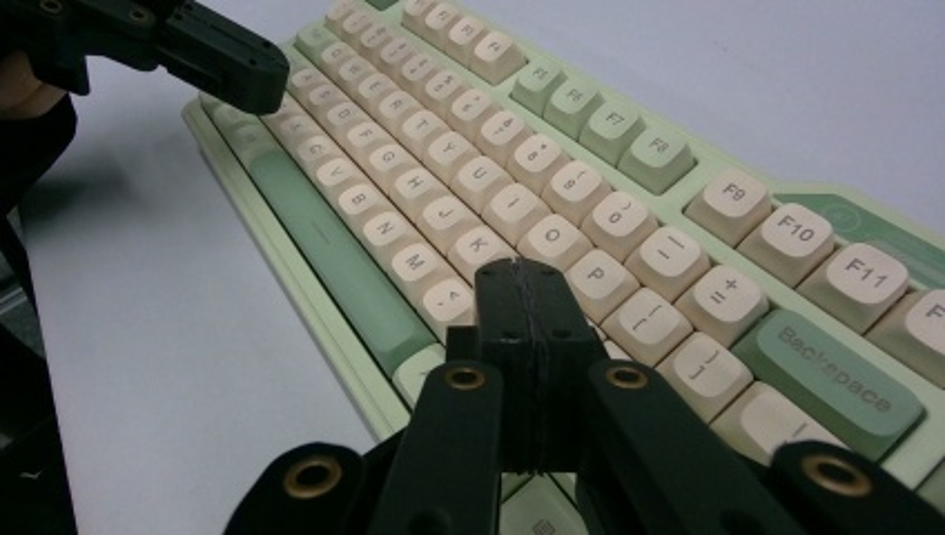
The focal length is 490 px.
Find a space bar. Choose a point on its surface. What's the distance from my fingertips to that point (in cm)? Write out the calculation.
Where the fingertips would meet: pixel (510, 295), depth ≈ 11.2 cm
Space bar: pixel (395, 335), depth ≈ 14.5 cm
Ahead = object depth - fingertip depth = 14.5 - 11.2 = 3.3 cm
Right of the fingertips ≈ -3.2 cm
Down from the fingertips ≈ 1.4 cm
Total distance = sqrt(ahead^2 + right^2 + down^2) = sqrt(3.3^2 + (-3.2)^2 + 1.4^2) = 4.8 cm
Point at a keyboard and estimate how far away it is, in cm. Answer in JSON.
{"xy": [444, 157], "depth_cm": 17.9}
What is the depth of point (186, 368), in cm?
18.3
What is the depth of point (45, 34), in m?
0.155
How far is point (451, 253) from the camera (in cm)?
15.8
